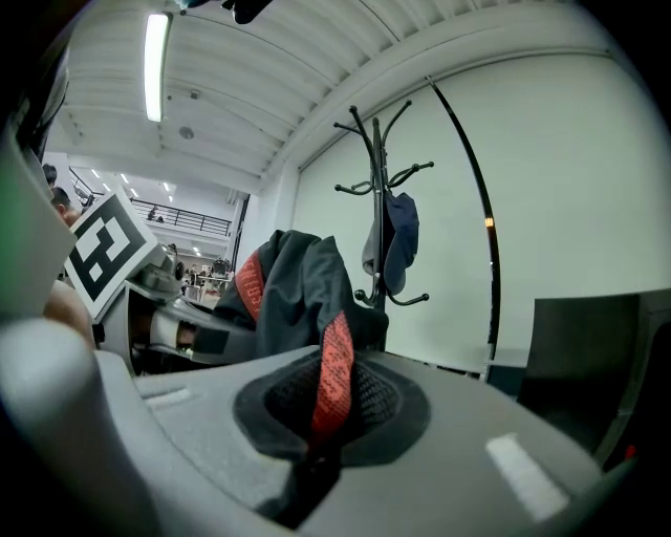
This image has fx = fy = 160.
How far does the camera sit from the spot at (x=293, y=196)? 1.808 metres
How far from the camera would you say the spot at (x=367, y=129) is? 1.076 metres
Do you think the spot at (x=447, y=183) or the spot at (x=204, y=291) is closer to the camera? the spot at (x=447, y=183)
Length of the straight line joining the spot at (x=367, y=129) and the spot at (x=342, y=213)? 0.800 metres
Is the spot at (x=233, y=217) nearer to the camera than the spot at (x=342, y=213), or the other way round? the spot at (x=342, y=213)
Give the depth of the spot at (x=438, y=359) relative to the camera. 0.551 metres
